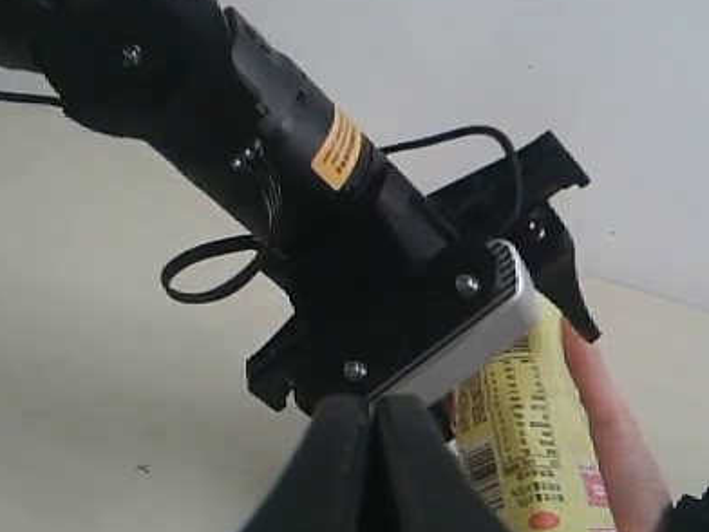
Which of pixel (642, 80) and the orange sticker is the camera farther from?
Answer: Pixel (642, 80).
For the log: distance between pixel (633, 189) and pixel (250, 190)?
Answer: 47.8 cm.
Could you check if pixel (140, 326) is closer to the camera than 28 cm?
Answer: No.
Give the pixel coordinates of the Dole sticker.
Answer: Not in this picture.
